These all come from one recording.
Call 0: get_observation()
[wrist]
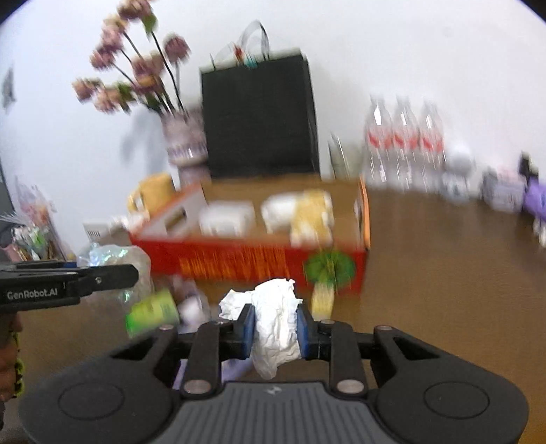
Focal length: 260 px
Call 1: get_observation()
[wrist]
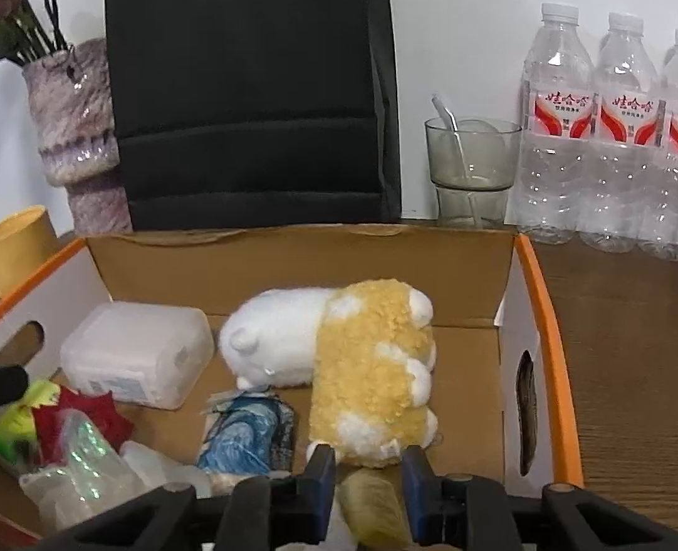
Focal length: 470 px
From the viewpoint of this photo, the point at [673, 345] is 0.267 m away.
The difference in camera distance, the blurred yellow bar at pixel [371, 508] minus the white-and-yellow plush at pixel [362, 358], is -0.042 m.
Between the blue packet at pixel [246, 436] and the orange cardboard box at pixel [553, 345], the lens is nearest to the orange cardboard box.
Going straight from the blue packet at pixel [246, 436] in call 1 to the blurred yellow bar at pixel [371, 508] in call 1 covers 0.072 m.
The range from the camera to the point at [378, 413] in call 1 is 0.188 m.
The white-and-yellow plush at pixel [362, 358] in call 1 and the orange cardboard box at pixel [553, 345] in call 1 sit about 0.083 m from each other.
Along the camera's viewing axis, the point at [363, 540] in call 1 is 0.154 m out.
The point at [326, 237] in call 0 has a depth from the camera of 0.377 m.
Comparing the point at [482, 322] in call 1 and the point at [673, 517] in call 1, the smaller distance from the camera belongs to the point at [673, 517] in call 1.
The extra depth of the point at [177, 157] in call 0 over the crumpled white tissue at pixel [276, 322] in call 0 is 0.513 m.
